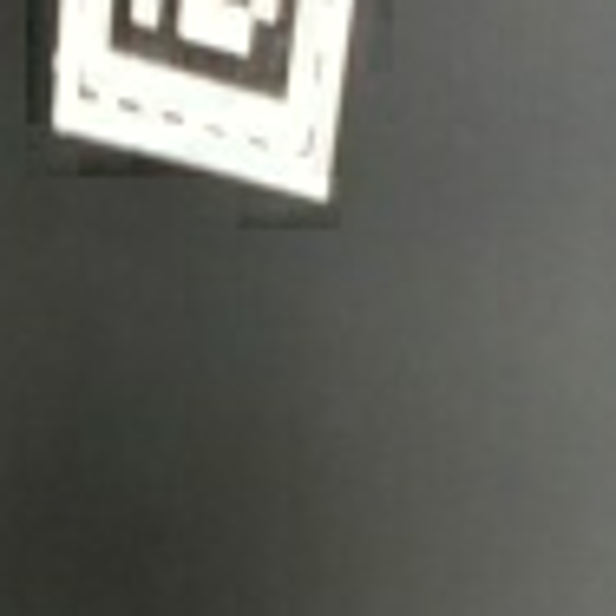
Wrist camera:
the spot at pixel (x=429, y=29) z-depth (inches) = 5.8
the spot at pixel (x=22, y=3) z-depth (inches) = 5.4
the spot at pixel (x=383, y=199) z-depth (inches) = 5.9
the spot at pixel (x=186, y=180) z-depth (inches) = 5.7
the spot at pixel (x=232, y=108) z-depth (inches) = 4.5
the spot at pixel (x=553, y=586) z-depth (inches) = 6.6
